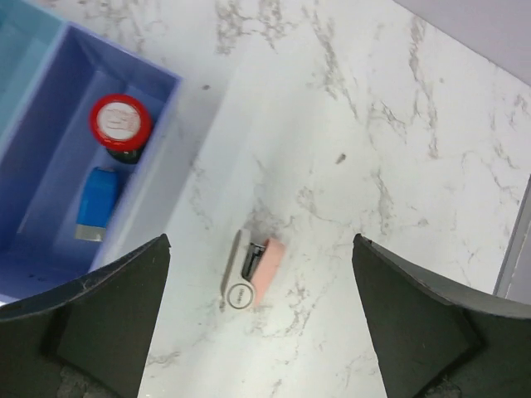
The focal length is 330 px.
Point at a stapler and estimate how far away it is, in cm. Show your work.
Pixel: (253, 264)
Endpoints: (238, 310), (259, 244)
Size in pixels = √((259 − 238)² + (310 − 244)²) = 69 px
True size ≈ 5.6 cm
Distance from the camera = focal length × true size ÷ size in pixels = 330 × 5.6 ÷ 69 = 26.8 cm
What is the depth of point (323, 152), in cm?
31.1
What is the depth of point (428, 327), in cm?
8.2
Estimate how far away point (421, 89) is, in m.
0.34
